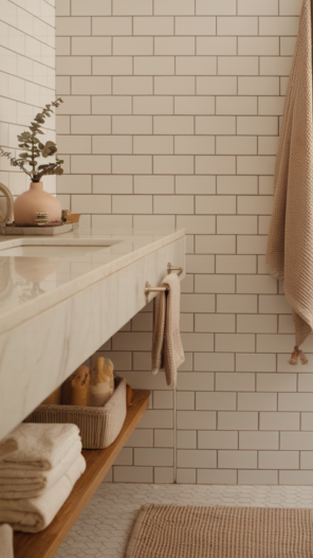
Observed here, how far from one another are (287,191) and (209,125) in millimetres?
433

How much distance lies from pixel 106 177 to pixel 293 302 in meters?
0.93

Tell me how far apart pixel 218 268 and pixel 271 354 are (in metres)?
0.42

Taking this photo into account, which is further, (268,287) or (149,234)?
(268,287)

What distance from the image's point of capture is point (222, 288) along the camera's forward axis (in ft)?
8.50

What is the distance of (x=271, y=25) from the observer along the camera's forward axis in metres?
2.45

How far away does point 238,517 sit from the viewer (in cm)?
237

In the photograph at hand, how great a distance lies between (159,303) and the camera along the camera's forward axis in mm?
1892

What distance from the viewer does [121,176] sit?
102 inches

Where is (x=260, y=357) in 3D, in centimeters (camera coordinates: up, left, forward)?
(-32, -44, 261)

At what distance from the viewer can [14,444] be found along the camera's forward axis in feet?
3.64

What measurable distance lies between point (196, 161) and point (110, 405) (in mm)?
1087

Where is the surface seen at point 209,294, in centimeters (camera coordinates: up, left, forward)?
(-6, -22, 260)

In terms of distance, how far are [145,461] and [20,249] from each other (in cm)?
132

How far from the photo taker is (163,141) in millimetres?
2551

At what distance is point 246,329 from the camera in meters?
2.60

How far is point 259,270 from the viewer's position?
2.57 m

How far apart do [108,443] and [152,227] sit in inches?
37.6

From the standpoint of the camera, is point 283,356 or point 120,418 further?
point 283,356

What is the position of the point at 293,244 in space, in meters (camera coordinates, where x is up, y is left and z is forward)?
(0.13, -0.52, 2.32)
